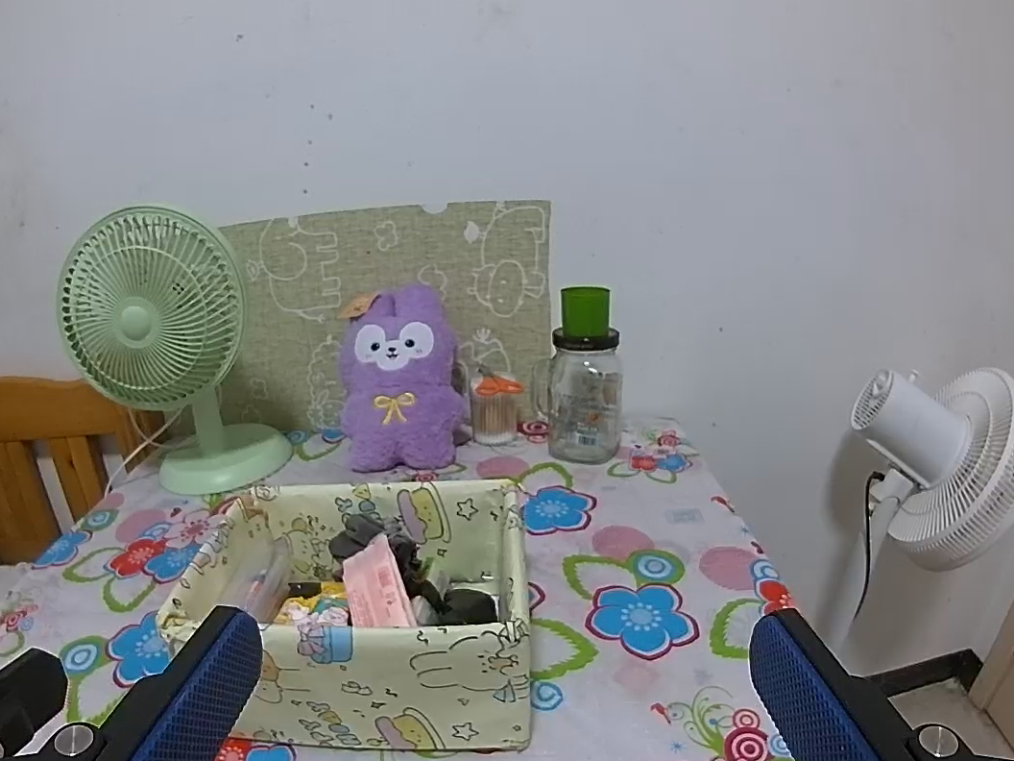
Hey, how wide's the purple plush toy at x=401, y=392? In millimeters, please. 123 millimeters
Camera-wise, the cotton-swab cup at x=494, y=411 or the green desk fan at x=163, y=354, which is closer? the green desk fan
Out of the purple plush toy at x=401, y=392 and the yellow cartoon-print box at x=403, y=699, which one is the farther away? the purple plush toy
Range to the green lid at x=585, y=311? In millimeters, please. 593 millimeters
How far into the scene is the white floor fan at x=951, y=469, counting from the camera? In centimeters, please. 59.8 centimeters
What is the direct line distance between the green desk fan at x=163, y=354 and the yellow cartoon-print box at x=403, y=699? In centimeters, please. 42.5 centimeters
